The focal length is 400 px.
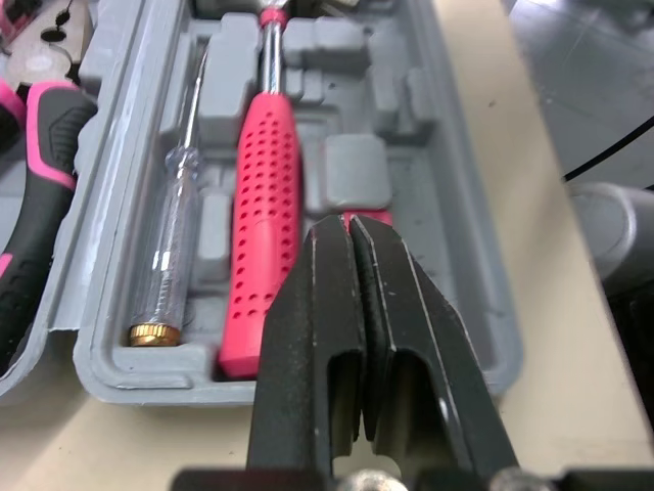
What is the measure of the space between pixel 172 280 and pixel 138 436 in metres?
0.045

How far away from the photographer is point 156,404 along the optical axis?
0.306 ft

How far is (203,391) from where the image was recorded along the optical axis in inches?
3.76

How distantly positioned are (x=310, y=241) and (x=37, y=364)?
76 mm

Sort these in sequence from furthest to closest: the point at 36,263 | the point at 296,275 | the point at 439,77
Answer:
the point at 439,77 > the point at 36,263 > the point at 296,275

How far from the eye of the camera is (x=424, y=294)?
67 mm

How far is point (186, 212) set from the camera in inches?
4.91

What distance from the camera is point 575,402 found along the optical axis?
0.424ft

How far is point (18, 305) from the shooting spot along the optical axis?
107 mm

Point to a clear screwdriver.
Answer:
[178, 235]

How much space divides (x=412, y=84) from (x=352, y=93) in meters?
0.026

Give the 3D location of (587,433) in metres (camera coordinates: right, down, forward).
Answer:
(0.082, 0.059, 0.125)

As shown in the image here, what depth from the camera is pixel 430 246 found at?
0.146 meters

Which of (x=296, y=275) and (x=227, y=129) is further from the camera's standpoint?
(x=227, y=129)

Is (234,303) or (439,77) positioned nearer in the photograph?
(234,303)

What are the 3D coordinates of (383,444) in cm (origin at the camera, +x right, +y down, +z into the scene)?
(1.0, 3.3, 6.7)

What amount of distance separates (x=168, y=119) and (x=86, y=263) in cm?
5.8

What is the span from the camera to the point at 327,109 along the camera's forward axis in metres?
0.164
